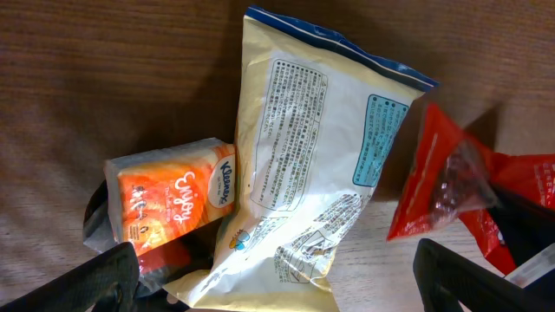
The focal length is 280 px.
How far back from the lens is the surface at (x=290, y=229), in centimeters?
~19.1 cm

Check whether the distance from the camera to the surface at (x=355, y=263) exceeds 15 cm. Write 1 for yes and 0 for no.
1

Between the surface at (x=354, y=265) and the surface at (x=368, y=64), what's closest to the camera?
the surface at (x=368, y=64)

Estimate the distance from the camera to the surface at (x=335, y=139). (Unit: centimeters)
~16.8 cm

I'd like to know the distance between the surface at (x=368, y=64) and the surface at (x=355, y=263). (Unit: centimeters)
~19.0 cm

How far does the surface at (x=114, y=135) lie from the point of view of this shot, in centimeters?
~18.6 cm

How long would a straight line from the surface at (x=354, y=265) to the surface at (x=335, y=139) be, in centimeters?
~16.5 cm

